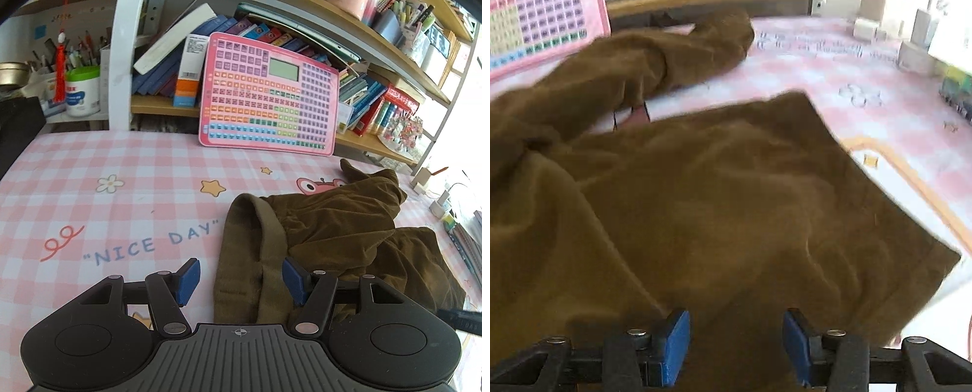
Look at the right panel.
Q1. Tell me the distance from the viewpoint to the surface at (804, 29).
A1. About 468 mm.

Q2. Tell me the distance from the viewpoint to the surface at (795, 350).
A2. About 104 mm.

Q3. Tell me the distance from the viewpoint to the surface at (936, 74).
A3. About 385 mm.

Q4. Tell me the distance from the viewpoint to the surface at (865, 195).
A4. About 194 mm.

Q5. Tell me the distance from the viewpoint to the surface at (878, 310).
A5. About 148 mm.

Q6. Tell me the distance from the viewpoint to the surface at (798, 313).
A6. About 125 mm.

